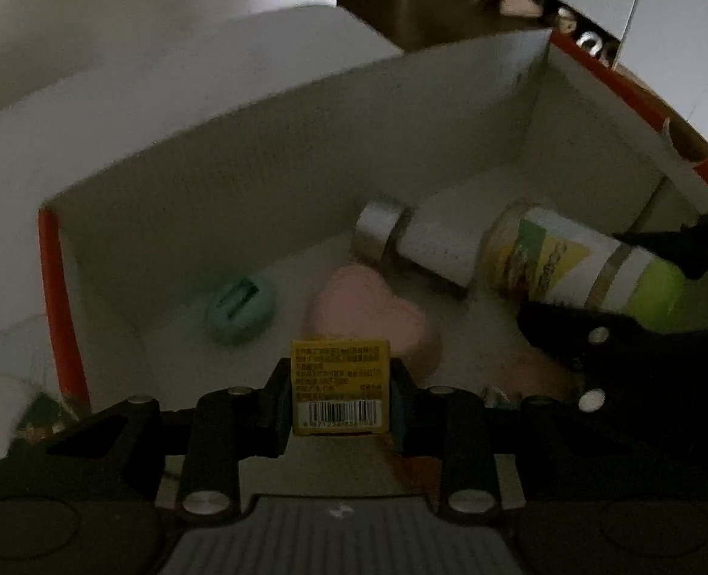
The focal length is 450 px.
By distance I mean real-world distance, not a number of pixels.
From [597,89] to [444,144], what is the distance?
94 millimetres

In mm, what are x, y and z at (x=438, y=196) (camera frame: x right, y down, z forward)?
(53, -56, 276)

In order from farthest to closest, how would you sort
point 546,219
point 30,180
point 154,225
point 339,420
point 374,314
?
point 30,180 > point 374,314 > point 154,225 > point 546,219 > point 339,420

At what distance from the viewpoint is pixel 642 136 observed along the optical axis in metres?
0.186

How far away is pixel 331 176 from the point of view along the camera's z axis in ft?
0.734

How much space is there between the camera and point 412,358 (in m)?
0.209

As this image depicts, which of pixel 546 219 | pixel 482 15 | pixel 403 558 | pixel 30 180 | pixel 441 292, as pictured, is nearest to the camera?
pixel 403 558

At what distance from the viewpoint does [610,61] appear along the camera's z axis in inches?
60.97

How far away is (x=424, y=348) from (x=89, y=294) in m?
0.153

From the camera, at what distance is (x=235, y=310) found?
22.2 cm

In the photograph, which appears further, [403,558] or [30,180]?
[30,180]

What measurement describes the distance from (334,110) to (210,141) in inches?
2.26

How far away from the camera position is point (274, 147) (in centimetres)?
19.2

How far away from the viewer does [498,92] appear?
231mm

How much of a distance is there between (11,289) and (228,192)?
197 millimetres

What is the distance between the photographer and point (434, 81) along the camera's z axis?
0.205m

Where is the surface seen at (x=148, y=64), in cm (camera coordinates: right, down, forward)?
(-20.1, -21.8, 37.4)

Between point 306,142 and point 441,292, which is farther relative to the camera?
point 441,292

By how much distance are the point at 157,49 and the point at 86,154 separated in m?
0.156

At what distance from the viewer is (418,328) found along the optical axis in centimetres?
21.3

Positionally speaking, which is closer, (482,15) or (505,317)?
(505,317)

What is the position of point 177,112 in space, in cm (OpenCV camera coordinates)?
(-14.5, -14.3, 33.4)

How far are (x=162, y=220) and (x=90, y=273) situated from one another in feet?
0.138
